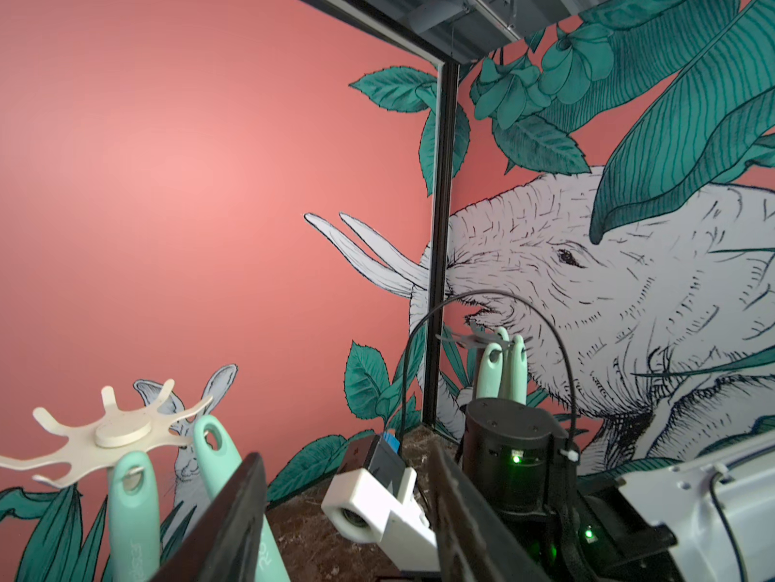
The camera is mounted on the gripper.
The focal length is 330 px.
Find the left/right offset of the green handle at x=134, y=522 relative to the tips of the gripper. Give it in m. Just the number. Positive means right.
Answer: -0.100
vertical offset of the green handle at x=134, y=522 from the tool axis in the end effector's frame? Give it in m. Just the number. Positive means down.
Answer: 0.077
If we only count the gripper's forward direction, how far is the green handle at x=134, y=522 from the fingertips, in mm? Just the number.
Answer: 28
